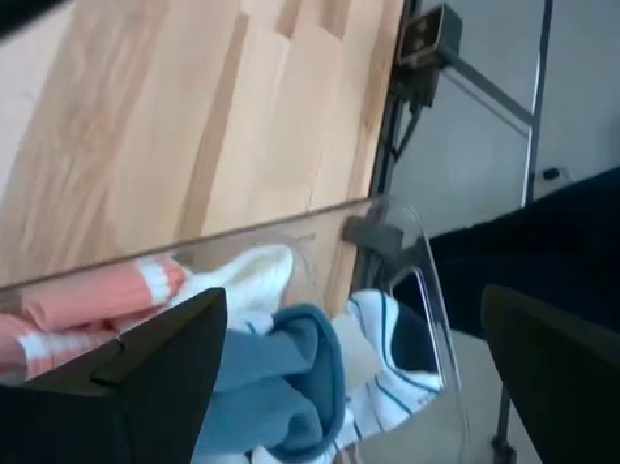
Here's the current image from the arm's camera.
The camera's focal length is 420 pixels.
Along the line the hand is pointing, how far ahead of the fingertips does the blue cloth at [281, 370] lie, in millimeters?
58 mm

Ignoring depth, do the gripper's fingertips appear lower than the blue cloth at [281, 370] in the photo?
No

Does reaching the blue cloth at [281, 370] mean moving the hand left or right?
Left

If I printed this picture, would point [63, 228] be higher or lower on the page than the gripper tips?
Higher

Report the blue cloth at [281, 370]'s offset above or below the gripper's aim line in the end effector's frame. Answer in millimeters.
Down 65 mm

